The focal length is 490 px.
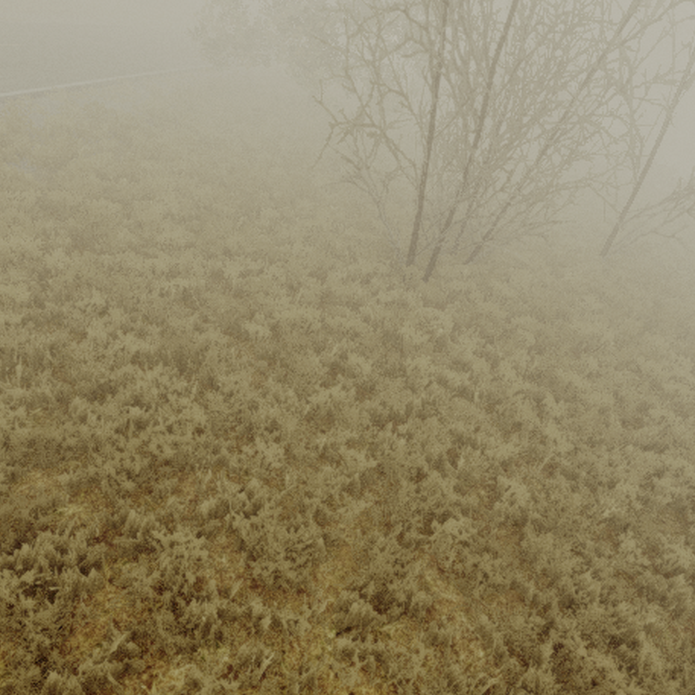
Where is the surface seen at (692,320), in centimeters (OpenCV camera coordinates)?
(876, -70, 1143)

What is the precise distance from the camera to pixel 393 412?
710cm

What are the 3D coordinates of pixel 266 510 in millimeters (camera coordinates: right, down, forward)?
(-796, 1658, 5327)

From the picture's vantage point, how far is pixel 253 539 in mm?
4953

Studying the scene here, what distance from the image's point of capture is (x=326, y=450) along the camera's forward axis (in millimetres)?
6457

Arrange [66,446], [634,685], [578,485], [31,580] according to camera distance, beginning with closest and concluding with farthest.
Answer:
[31,580] → [634,685] → [66,446] → [578,485]

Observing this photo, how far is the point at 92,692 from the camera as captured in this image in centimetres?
421

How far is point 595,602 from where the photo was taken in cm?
497

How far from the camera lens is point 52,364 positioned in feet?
22.4

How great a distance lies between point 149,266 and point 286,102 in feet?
54.3

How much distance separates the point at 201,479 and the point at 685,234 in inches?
898

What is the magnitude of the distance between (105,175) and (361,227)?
5.97 m

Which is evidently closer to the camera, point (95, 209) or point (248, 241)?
point (95, 209)

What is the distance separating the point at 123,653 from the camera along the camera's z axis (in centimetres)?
443

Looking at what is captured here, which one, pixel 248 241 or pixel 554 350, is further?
pixel 248 241

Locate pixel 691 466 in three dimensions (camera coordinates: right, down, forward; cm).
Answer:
(511, 175, 687)

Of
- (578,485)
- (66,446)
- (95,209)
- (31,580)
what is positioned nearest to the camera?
(31,580)

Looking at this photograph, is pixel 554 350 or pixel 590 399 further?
pixel 554 350

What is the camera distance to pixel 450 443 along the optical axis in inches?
259

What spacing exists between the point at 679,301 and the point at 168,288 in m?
13.1

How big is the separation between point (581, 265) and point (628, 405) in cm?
676

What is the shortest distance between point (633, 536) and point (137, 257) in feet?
27.9

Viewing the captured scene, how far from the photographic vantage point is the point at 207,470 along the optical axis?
599cm
